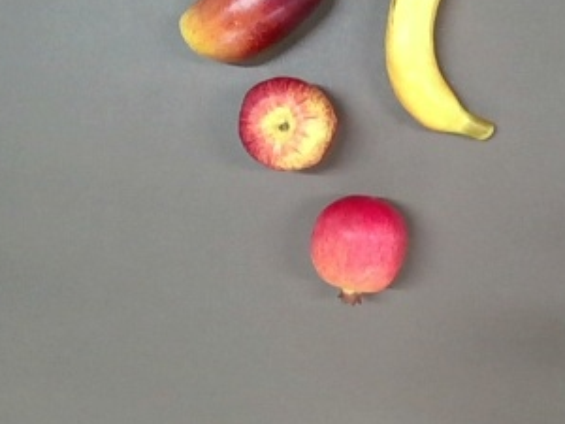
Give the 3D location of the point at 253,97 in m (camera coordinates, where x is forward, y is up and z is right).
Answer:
(0.570, 0.087, -0.020)

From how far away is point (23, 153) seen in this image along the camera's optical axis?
690 millimetres

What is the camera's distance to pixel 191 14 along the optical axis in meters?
0.591

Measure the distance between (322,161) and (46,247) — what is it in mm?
264

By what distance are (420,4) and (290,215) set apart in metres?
0.208

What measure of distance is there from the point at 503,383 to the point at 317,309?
175mm

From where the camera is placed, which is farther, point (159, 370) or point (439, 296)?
point (159, 370)

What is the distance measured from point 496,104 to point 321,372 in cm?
27.8

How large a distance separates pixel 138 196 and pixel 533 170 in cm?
34.2

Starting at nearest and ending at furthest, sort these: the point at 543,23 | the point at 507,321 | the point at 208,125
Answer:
the point at 543,23 → the point at 507,321 → the point at 208,125

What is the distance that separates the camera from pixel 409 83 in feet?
1.839

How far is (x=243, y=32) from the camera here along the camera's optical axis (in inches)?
22.63

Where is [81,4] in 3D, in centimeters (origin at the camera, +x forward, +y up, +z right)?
(65.7, 17.5, -16.5)

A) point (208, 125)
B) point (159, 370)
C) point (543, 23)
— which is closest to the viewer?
point (543, 23)

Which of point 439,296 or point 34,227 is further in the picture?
point 34,227

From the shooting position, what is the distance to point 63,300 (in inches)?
27.62

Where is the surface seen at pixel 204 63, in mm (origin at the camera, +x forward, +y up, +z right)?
(638, 125, -63)

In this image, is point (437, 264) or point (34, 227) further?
point (34, 227)

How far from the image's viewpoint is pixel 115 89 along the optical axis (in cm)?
66.1

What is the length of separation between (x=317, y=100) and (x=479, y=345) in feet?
0.820

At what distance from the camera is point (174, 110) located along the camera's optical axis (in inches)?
25.62

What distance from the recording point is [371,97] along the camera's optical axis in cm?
60.6

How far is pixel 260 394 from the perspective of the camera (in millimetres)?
668
